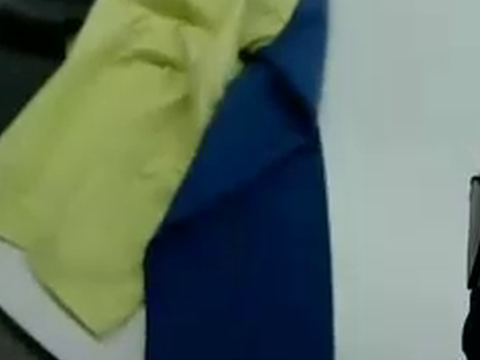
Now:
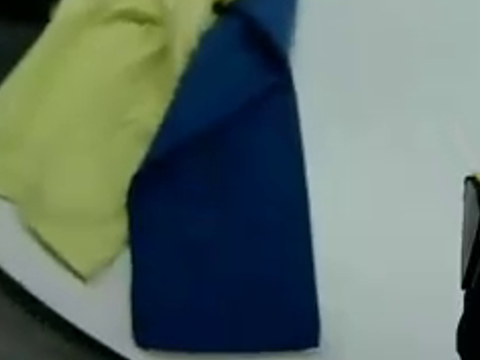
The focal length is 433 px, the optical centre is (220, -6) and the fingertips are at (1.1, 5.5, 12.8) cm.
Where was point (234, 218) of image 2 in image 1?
[255, 284]
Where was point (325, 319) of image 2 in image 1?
out of view
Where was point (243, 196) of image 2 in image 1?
[265, 262]
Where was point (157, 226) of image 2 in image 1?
[174, 288]
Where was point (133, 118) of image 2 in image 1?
[152, 172]
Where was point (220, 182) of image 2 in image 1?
[242, 246]
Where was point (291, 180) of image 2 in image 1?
[315, 244]
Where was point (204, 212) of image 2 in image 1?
[224, 278]
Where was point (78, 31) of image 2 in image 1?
[95, 69]
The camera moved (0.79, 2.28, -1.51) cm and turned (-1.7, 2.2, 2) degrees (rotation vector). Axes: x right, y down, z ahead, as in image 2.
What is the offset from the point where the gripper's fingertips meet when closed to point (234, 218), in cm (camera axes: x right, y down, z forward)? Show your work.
Match in image 1: (255, 284)
Lens distortion: too large to triangulate
Estimated depth ≈ 19.3 cm
Right of the camera ≈ 0.7 cm
Down from the camera ≈ 11.1 cm
From the fingertips = (right, down, depth) - fingertips = (0.7, 11.1, 19.3) - (1.1, 5.5, 12.8) = (-0.4, 5.6, 6.5) cm
Would the fingertips close on that exact spot? no
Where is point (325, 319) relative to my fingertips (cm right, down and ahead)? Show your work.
Match in image 1: out of view, so can't triangulate
Estimated depth ≈ 14.7 cm
Right of the camera ≈ 4.6 cm
Down from the camera ≈ 14.4 cm
From the fingertips = (right, down, depth) - fingertips = (4.6, 14.4, 14.7) - (1.1, 5.5, 12.8) = (3.5, 8.9, 1.9) cm
Would the fingertips close on that exact spot? no
